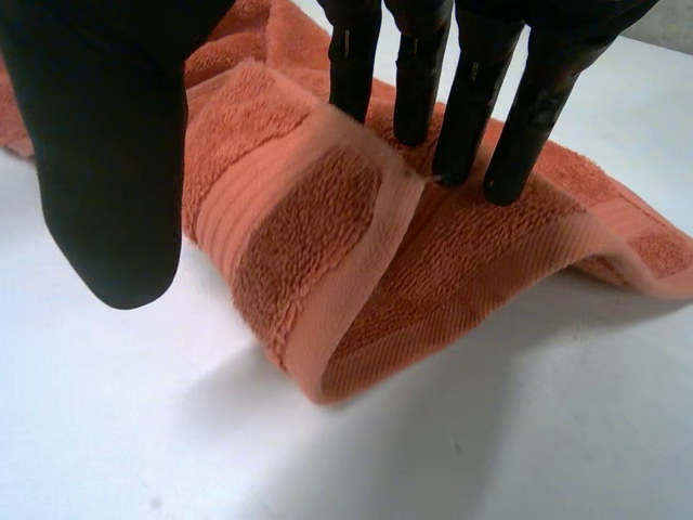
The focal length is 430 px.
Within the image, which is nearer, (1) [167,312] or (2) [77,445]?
(2) [77,445]

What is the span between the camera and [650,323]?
198 mm

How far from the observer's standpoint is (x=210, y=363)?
0.17 m

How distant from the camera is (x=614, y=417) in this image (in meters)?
0.16

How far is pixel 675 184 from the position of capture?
290mm

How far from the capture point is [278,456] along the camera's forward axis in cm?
14.5

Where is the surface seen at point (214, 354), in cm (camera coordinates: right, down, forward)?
(-5.1, 3.9, 16.9)

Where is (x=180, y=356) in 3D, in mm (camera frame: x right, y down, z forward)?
(-64, 40, 168)

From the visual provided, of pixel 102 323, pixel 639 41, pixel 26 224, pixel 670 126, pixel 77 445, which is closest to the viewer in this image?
pixel 77 445

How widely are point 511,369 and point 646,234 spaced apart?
0.11 m

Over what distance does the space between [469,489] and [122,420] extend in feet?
0.40

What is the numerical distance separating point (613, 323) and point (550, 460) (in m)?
0.08

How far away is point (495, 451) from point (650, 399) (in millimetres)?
72

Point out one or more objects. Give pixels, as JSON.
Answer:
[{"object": "towel", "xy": [326, 249]}]

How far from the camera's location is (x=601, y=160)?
305 millimetres

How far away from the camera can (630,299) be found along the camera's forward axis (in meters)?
0.21

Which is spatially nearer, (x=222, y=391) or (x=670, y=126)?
(x=222, y=391)

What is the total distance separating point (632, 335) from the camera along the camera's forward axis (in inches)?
7.55
